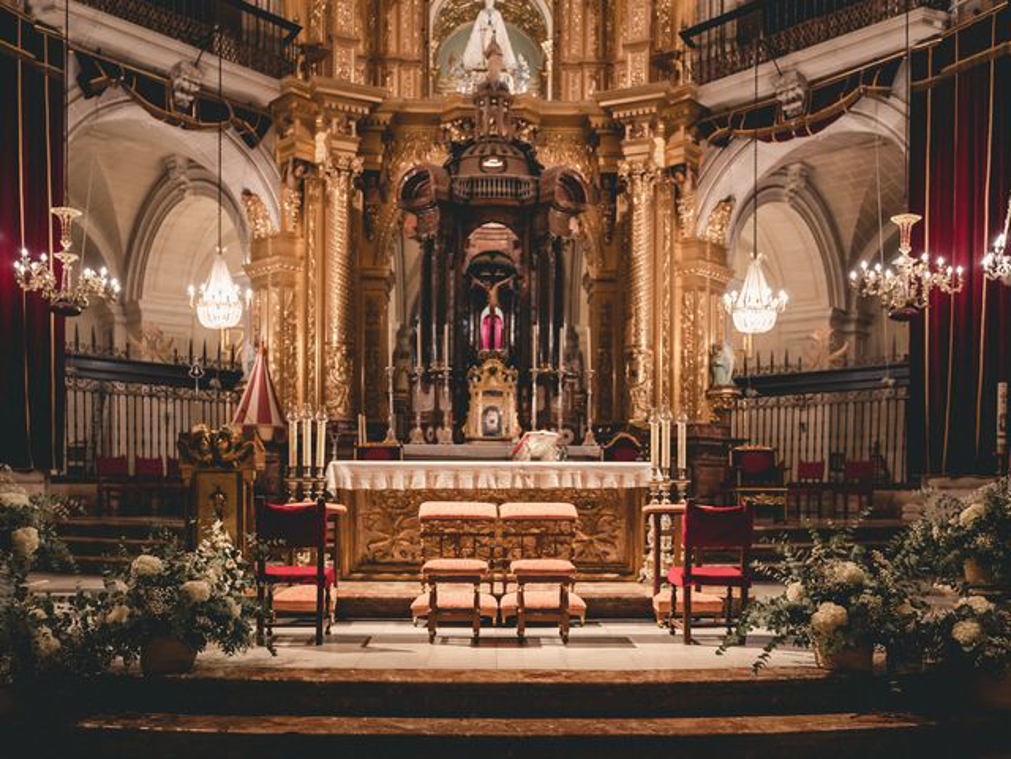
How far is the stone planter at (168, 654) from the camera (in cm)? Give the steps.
Edge pixels: (140, 656), (197, 656)
Real size ≈ 28.8 cm
Apparent size = 197 - 140 = 57 px
Focal length ≈ 1030 px
Depth = focal length · real size / apparent size = 1030 · 28.8 / 57 = 520.4 cm
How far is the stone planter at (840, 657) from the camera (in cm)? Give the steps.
Edge pixels: (814, 657), (873, 657)
Real size ≈ 30.5 cm
Apparent size = 873 - 814 = 59 px
Depth = focal length · real size / apparent size = 1030 · 30.5 / 59 = 532.5 cm
